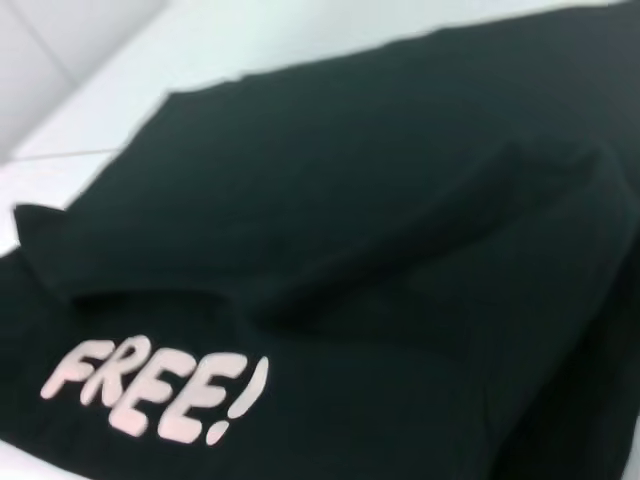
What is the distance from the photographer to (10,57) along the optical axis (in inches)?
34.59

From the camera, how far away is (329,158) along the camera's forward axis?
450 millimetres

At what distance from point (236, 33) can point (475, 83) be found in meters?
0.45

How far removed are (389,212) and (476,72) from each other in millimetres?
154

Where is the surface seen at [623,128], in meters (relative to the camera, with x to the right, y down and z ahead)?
(0.168, -0.064, 0.346)

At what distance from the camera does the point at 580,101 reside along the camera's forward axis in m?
0.38

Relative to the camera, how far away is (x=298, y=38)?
68.2 cm

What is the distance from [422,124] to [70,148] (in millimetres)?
505

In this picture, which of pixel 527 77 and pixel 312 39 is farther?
pixel 312 39

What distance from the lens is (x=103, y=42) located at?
0.98m

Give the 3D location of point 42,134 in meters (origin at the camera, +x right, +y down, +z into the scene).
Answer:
(-0.396, -0.150, 0.854)

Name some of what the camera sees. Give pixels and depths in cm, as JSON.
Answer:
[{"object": "black shirt", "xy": [380, 219], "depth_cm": 37.4}]

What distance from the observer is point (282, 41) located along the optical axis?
697 mm

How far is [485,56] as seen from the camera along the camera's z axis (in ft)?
1.54

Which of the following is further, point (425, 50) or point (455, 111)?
point (425, 50)

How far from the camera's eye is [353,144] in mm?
451

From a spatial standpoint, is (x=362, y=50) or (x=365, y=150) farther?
(x=362, y=50)

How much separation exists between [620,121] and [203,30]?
0.66m
